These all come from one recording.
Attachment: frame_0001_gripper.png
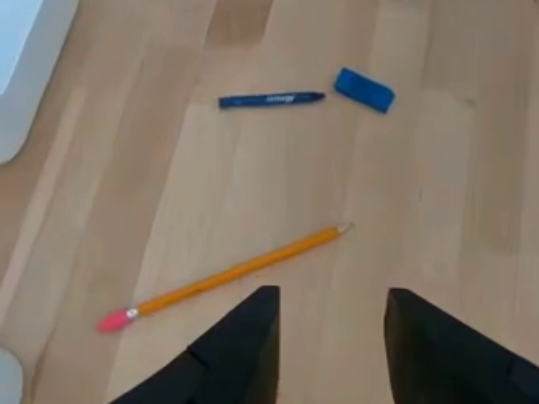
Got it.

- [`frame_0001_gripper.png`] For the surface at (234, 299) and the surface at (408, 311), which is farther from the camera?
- the surface at (234, 299)
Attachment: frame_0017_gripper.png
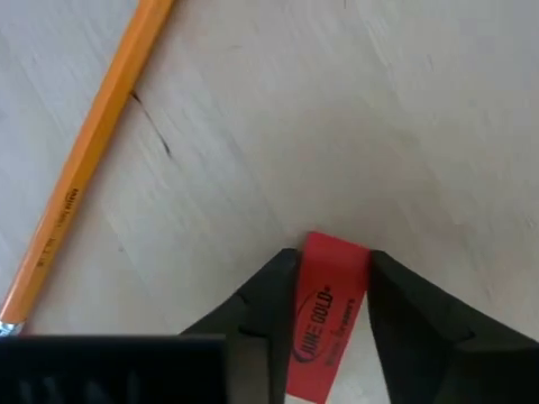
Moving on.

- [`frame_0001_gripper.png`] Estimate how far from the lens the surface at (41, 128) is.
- around 16.7 inches
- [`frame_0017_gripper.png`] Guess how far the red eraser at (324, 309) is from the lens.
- around 3.7 inches
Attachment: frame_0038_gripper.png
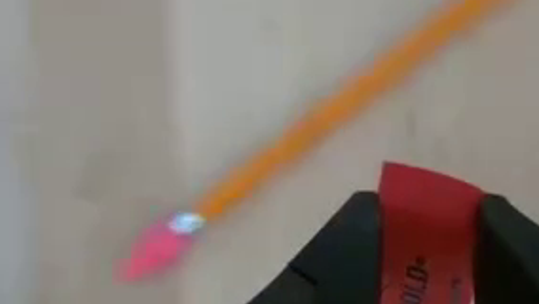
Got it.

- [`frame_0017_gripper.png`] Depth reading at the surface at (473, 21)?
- around 3.2 inches
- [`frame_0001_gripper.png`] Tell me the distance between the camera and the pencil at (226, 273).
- around 15.3 inches
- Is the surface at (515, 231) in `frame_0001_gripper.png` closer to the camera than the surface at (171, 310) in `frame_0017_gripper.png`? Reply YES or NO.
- NO
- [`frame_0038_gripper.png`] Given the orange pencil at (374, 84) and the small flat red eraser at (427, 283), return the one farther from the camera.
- the orange pencil
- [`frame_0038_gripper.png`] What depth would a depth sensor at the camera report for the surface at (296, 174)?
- around 7.8 inches
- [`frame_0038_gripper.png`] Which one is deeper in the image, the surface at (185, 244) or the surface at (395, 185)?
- the surface at (185, 244)
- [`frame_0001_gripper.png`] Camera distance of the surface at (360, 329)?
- around 15.0 inches
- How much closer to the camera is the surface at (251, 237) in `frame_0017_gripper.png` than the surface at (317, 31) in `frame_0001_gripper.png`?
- 14.4 inches
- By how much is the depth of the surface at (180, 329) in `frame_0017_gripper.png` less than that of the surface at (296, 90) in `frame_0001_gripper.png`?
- 13.4 inches
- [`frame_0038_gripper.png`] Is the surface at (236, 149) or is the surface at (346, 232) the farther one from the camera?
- the surface at (236, 149)
